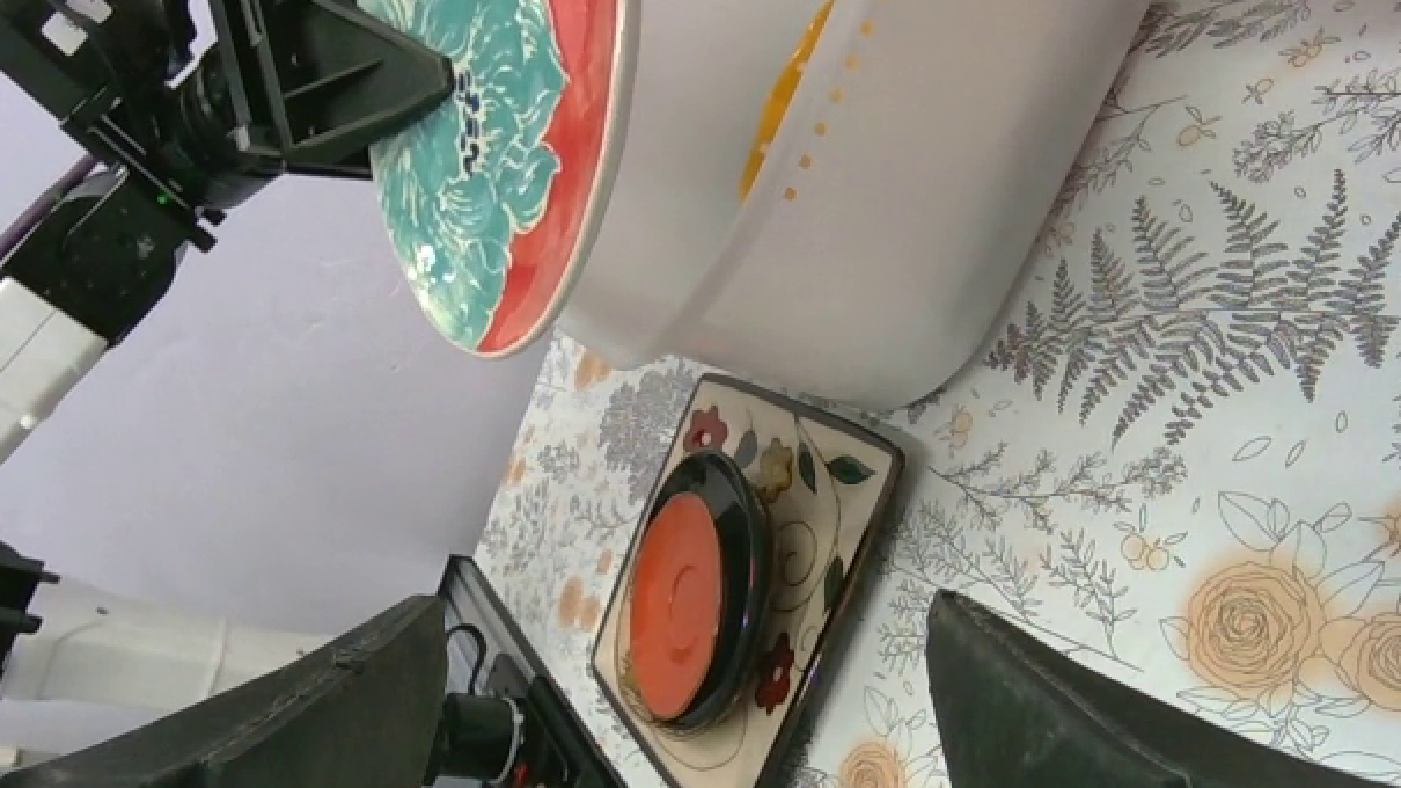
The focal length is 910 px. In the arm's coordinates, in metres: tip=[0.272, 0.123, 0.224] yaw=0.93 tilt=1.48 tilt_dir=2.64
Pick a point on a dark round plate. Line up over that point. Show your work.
Dark round plate: at (672, 571)
Spot straight below the gripper: (1312, 781)
Gap right in the picture ≈ -0.274 m
Gap up in the picture ≈ 0.164 m
Picture right, in the arm's axes = (cos(yaw), sin(yaw)) = (cos(0.93), sin(0.93)) = (0.598, 0.802)
Picture up, in the arm's axes = (-sin(yaw), cos(yaw)) = (-0.802, 0.598)
Move = gap right × picture right + gap up × picture up = -0.274 × (0.598, 0.802) + 0.164 × (-0.802, 0.598) = (-0.295, -0.122) m
Goal = tip + move = (0.272, 0.123) + (-0.295, -0.122) = (-0.023, 0.001) m
Distance to move = √((-0.295)² + (-0.122)²) = 0.319 m
Lined up before the move (within 0.02 m)? 0.319 ≥ 0.02, so no
